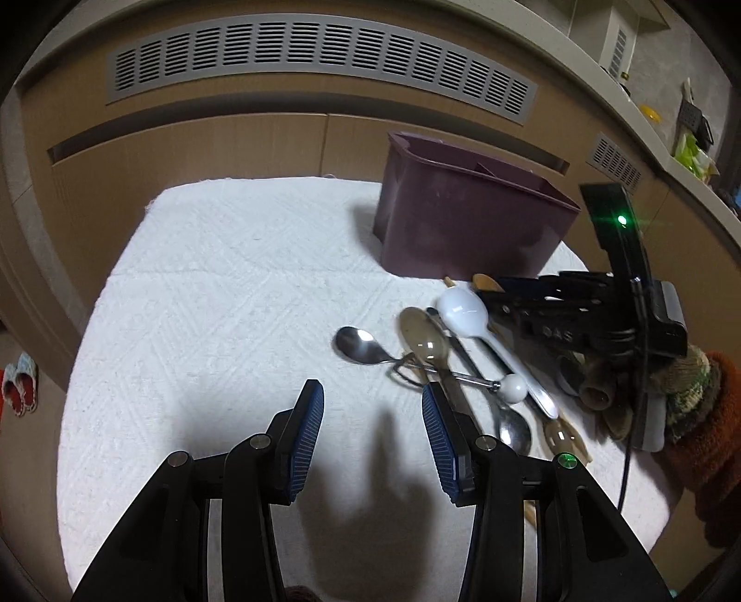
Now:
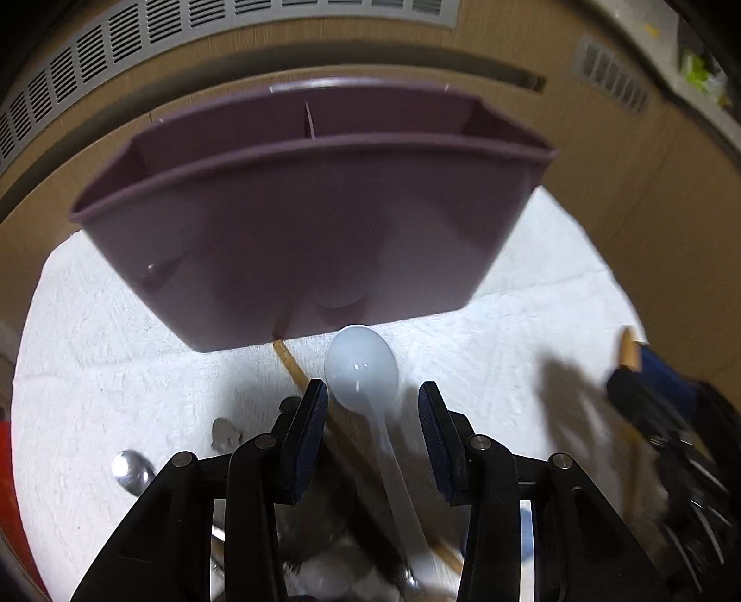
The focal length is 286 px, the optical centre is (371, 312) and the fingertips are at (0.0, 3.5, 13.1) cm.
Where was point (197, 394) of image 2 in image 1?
[401, 296]
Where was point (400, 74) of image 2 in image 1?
[490, 150]
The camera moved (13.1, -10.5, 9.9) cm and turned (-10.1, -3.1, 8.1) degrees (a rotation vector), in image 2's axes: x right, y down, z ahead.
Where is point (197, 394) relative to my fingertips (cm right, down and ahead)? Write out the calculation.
Match in image 1: (401, 296)
Lens distortion: too large to triangulate
Depth: about 13.3 cm
Right of the camera: about -9.7 cm
Down from the camera: about 4.5 cm
Offset = (right, down, depth) - fingertips = (-9.7, 4.5, 13.3) - (0.0, 3.5, 13.1) = (-9.7, 1.0, 0.2) cm
Between the fingers? no
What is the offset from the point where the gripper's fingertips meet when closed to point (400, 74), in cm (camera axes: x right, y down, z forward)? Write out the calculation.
Match in image 1: (490, 150)
Lens distortion: too large to triangulate
Depth: about 19.9 cm
Right of the camera: about 2.8 cm
Down from the camera: about -22.4 cm
Offset = (right, down, depth) - fingertips = (2.8, -22.4, 19.9) - (0.0, 3.5, 13.1) = (2.8, -25.9, 6.8) cm
Between the fingers? no
